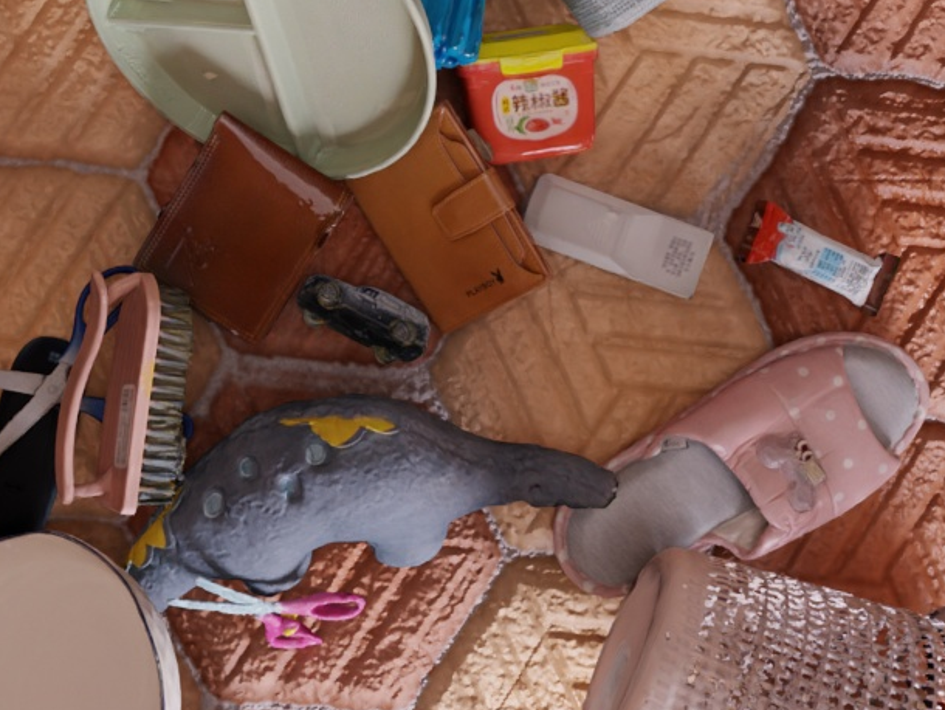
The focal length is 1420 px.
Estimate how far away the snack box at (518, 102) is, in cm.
91.7
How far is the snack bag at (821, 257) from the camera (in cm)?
95.6
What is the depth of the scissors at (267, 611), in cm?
88.3
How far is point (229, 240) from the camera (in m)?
0.890
